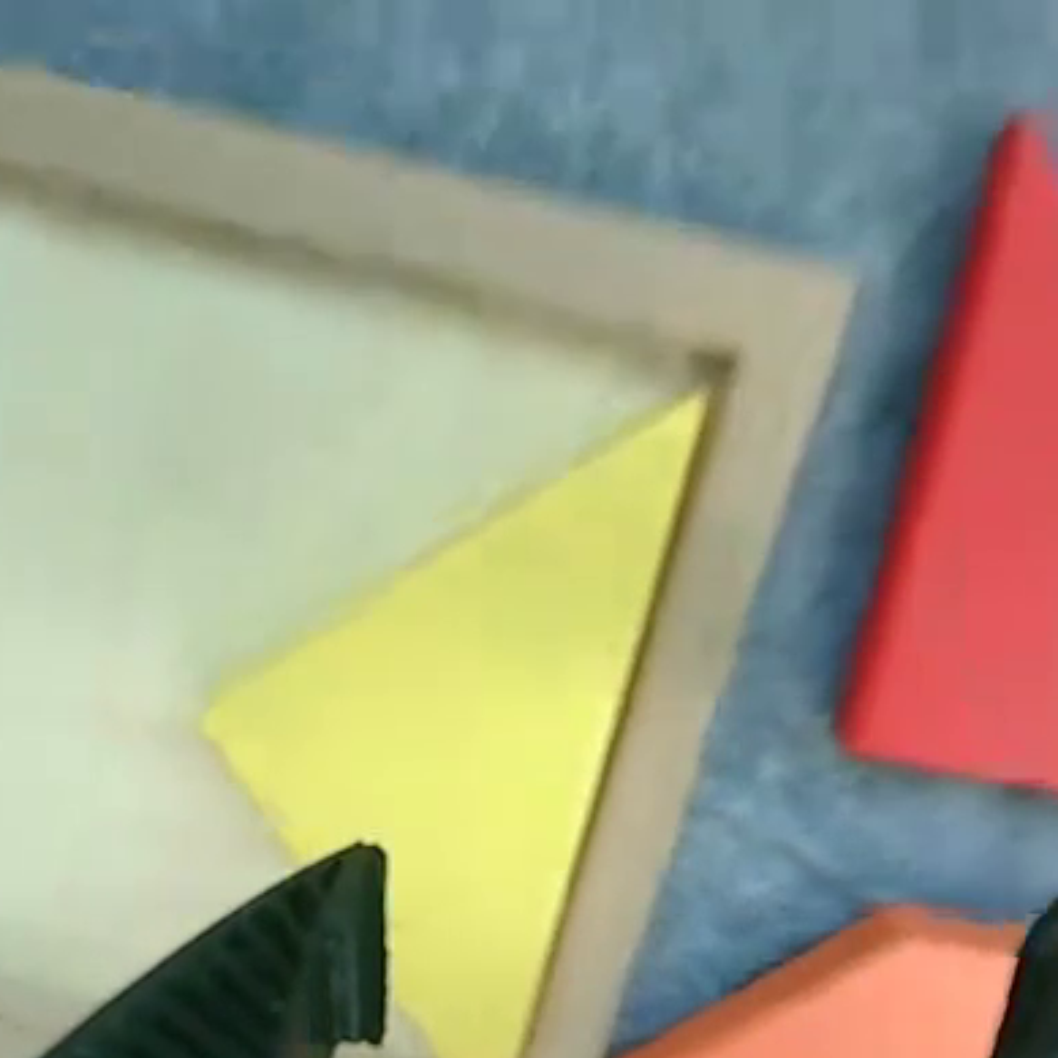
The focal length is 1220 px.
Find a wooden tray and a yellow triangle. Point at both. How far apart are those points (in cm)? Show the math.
Wooden tray: at (36, 327), depth ≈ 13.9 cm
Yellow triangle: at (441, 727), depth ≈ 14.5 cm
Difference in the image plane ≈ 6.5 cm
Depth difference = 14.5 − 13.9 = 0.6 cm
Total distance = √(difference in the image plane² + depth difference²) = √(6.5² + 0.6²) = 6.5 cm
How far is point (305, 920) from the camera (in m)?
0.108
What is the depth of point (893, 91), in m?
0.129
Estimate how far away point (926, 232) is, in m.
0.133
